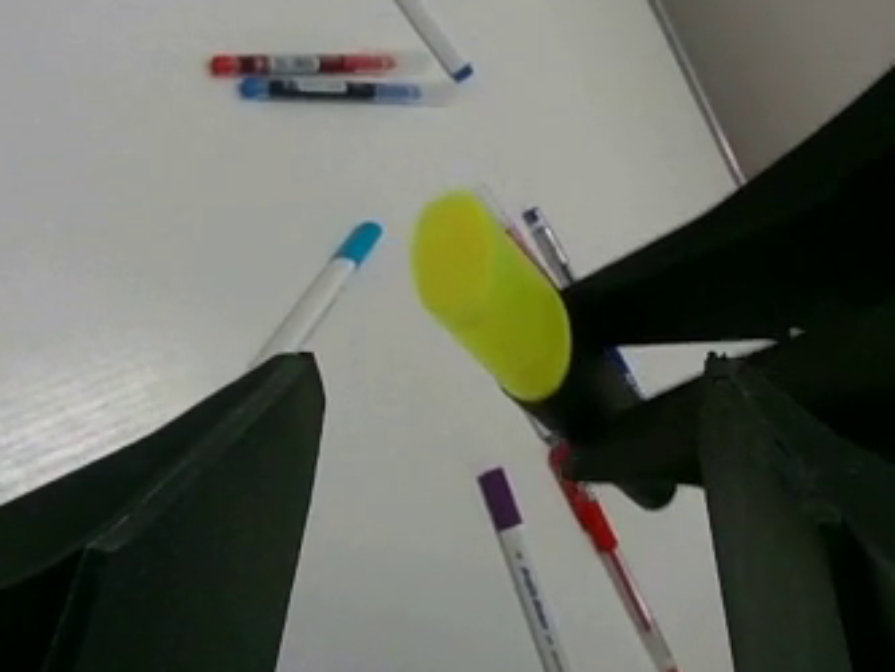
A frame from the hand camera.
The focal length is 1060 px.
how far to the purple-capped pen at x=493, y=485 from the fingertips
Use centimetres.
Answer:
roughly 40 centimetres
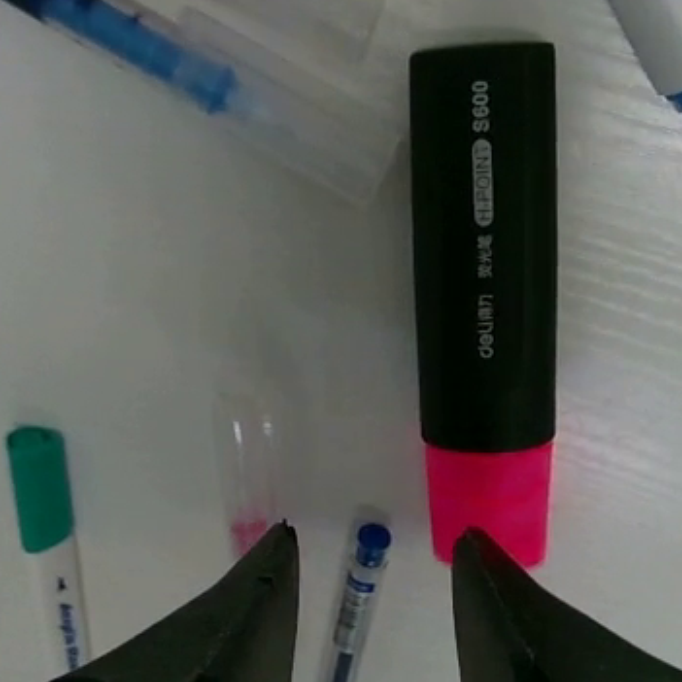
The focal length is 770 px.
how far to the pink highlighter at x=480, y=100 from the fingertips
Use centimetres.
Answer:
roughly 8 centimetres
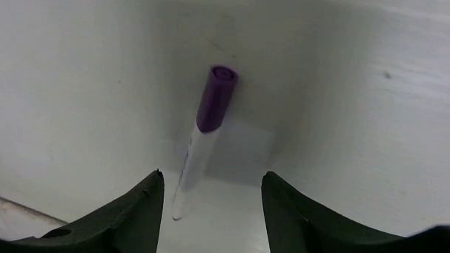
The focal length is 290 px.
how far to the purple cap at x=222, y=82 from the fingertips
Use centimetres.
Answer:
roughly 5 centimetres
